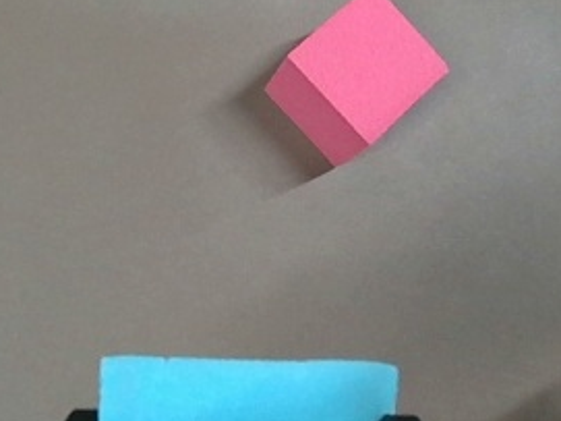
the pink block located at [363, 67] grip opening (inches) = 3.0
